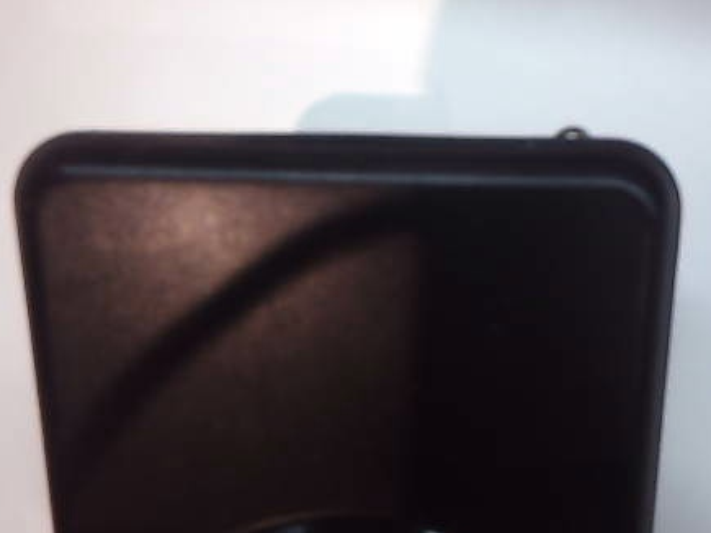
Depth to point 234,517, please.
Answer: Around 8.1 centimetres.
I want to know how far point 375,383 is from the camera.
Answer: I'd say 7.6 centimetres.
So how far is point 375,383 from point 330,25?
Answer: Just about 8.5 centimetres.
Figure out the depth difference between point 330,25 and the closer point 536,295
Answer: Point 330,25 is farther by 6.8 centimetres.
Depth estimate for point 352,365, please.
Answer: Roughly 7.6 centimetres from the viewpoint.
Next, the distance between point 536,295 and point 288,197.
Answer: The distance is about 2.6 centimetres.
